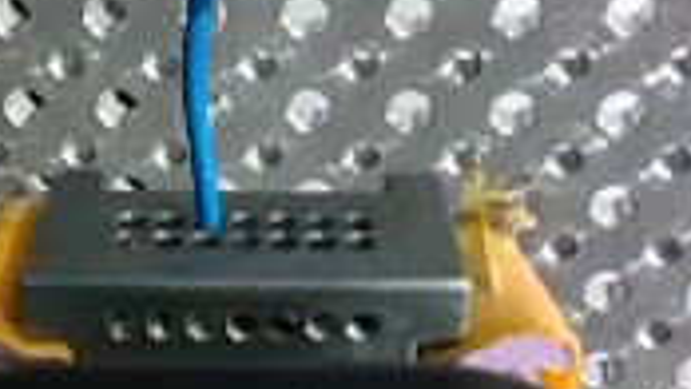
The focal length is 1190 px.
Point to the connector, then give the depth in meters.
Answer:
[236, 252], 0.121 meters

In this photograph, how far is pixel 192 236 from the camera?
0.403ft

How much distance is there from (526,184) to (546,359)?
122mm

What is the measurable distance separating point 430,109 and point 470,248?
0.355 feet

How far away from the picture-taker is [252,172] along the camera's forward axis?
24.7 centimetres

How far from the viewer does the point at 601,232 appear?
0.809 feet

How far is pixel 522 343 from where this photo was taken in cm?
12.2

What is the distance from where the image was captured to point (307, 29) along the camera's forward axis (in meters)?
0.231

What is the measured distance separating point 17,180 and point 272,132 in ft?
0.190

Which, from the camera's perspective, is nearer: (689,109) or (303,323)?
(303,323)

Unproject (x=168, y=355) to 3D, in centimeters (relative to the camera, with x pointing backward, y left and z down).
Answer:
(-12.0, 1.8, 1.6)

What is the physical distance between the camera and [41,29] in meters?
0.236

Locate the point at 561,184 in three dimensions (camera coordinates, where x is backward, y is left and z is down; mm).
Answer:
(-242, -43, -2)

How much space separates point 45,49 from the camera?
0.238 meters

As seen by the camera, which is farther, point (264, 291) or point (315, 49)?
point (315, 49)

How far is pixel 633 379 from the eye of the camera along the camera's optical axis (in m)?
0.263
